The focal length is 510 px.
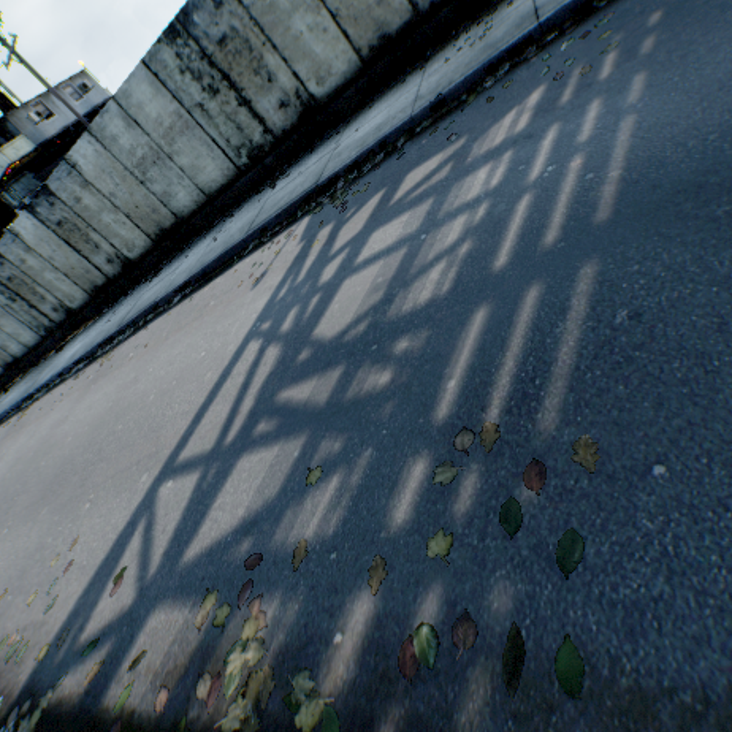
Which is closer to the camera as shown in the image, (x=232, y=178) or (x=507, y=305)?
(x=507, y=305)

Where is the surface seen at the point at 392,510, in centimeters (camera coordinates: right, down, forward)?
(13, 78, 277)

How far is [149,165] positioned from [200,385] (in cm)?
827

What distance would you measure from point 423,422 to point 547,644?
1390 mm

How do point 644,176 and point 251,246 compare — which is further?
point 251,246

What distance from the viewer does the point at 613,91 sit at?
4.29 metres

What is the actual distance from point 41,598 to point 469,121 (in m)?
6.95

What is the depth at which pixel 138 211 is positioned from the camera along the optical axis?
12704mm

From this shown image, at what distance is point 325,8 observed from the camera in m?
8.89

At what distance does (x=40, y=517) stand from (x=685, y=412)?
24.5ft

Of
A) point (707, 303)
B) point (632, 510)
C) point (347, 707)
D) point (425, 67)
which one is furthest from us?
point (425, 67)

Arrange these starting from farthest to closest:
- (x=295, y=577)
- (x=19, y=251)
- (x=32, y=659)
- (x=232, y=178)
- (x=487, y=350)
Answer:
(x=19, y=251)
(x=232, y=178)
(x=32, y=659)
(x=487, y=350)
(x=295, y=577)

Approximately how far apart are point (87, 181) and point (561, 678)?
14.3 meters

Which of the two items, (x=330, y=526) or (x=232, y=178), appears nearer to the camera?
(x=330, y=526)

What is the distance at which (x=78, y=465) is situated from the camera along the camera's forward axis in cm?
706

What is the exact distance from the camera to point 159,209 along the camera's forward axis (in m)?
12.6

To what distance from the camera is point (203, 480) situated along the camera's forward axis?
4.34 metres

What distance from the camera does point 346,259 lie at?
566 cm

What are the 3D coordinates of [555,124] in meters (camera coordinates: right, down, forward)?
(1.66, -2.15, 4.57)

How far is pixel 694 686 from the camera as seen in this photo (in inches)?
62.4

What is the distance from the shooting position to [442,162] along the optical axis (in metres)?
5.73

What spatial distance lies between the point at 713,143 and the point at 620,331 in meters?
1.46

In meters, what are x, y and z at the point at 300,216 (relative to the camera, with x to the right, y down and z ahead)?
(-1.11, -2.49, 8.28)
